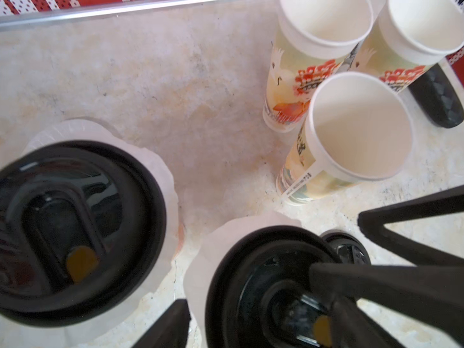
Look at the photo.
<question>Approaching the cup near (298, 45) to sweep it over to the black lid near (63, 229): come at it from the left or right, in camera terms?</question>
<answer>Right.</answer>
<question>If the cup near (298, 45) and the black lid near (63, 229) were accidentally swapped, on which side of the cup near (298, 45) would the black lid near (63, 229) then be, left or right?</question>
<answer>Right.</answer>
<question>With only the camera's flash as light, would the black lid near (63, 229) receive more flash light than the cup near (298, 45)?</question>
<answer>Yes.</answer>
